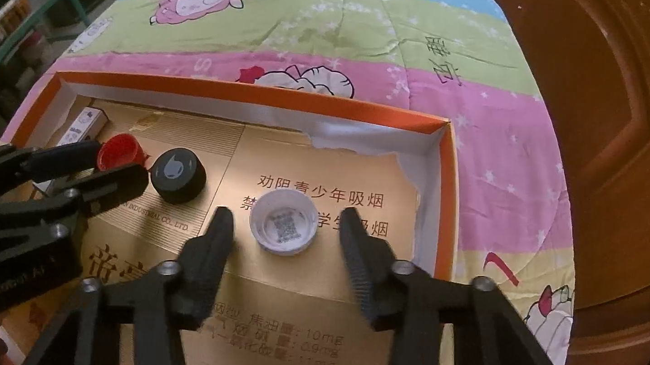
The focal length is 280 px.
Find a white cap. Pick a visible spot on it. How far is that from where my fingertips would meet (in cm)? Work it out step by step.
Where the fingertips would meet: pixel (290, 218), depth ≈ 12.9 cm
White cap: pixel (284, 218), depth ≈ 12.9 cm
Ahead = object depth - fingertip depth = 12.9 - 12.9 = 0.0 cm
Right of the fingertips ≈ -0.3 cm
Down from the fingertips ≈ 0.0 cm
Total distance = √(ahead² + right² + down²) = √(0.0² + (-0.3)² + 0.0²) = 0.3 cm
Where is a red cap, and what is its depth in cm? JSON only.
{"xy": [123, 148], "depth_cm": 15.3}
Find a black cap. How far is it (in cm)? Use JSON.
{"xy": [176, 173], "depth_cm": 13.7}
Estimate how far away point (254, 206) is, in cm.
12.4
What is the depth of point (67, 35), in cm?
143.2
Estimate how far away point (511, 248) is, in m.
0.11
